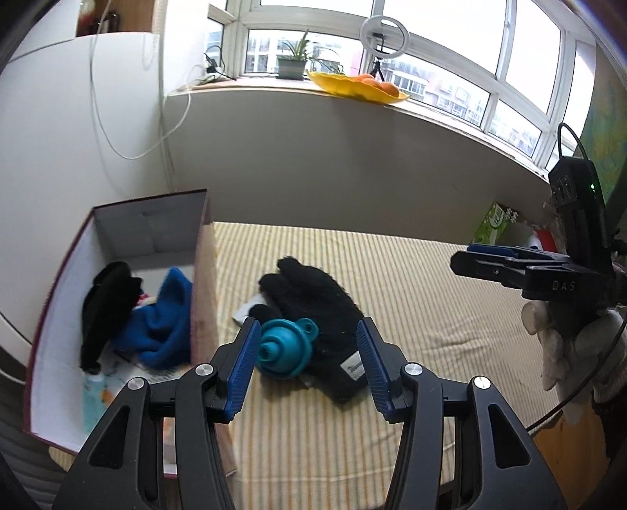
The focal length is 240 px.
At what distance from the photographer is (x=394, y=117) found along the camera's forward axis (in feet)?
1.718

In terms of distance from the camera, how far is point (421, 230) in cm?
78.8

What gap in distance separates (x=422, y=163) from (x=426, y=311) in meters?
0.496

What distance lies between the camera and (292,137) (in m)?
0.570

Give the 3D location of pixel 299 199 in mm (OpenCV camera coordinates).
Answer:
(-27, -182, 700)

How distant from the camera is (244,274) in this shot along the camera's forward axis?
31.9 centimetres

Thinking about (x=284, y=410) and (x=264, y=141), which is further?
(x=264, y=141)

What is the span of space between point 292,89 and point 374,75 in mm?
735

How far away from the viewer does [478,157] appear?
1.898 ft

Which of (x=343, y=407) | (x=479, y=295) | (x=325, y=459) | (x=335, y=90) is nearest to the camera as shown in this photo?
(x=325, y=459)

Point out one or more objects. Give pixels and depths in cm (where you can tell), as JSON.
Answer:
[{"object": "striped bed cover", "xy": [431, 298], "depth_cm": 33.0}, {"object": "black glove", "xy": [314, 314]}, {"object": "teal silicone funnel", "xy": [284, 349], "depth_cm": 20.6}]

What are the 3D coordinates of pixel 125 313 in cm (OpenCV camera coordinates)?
(-15.8, 4.5, 16.1)

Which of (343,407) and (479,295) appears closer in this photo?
(343,407)

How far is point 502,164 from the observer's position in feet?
1.904

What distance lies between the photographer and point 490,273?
0.424 feet

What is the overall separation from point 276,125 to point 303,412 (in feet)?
1.987

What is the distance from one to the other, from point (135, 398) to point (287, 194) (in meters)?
0.678

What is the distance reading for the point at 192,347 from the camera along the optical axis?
13.8cm
